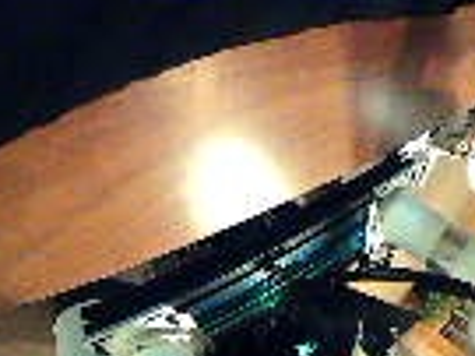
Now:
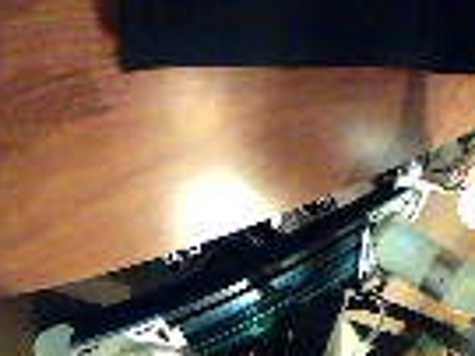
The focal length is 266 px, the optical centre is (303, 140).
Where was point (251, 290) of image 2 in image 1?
[258, 271]
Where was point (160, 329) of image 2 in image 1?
[169, 315]
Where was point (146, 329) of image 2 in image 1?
[156, 316]
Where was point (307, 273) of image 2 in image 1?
[314, 249]
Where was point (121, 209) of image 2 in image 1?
[120, 213]
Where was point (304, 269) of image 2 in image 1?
[310, 246]
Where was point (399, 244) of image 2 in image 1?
[406, 218]
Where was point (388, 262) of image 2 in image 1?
[395, 236]
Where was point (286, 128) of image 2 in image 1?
[287, 117]
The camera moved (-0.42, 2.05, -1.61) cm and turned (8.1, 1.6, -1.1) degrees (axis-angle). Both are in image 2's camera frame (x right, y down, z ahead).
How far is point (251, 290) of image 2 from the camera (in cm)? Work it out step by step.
Match in image 1: (258, 271)
Lens distortion: too large to triangulate
Estimated depth ≈ 32.7 cm
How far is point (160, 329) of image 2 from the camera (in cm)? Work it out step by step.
Match in image 1: (169, 315)
Lens distortion: too large to triangulate
Estimated depth ≈ 24.2 cm
